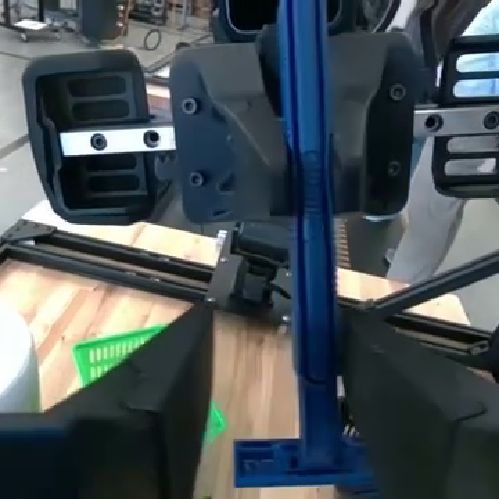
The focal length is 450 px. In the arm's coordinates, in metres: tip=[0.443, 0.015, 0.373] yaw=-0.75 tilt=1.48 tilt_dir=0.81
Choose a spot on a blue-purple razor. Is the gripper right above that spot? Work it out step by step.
Blue-purple razor: pixel (305, 279)
Spot straight below the gripper: (277, 331)
Error right in the picture ~ 0.003 m
Error up in the picture ~ -0.002 m
Picture right, in the arm's axes = (cos(yaw), sin(yaw)) = (cos(-0.75), sin(-0.75)) = (0.732, -0.682)
Picture up, in the arm's axes = (-sin(yaw), cos(yaw)) = (0.682, 0.732)
Move = error right * picture right + error up * picture up = 0.003 * (0.732, -0.682) + (-0.002) * (0.682, 0.732) = (0.001, -0.004) m
New position = tip + move = (0.443, 0.015) + (0.001, -0.004) = (0.444, 0.011) m
Distance to move = sqrt(0.001**2 + (-0.004)**2) = 0.004 m
Lined up (within 0.02 m)? 0.004 < 0.02, so yes
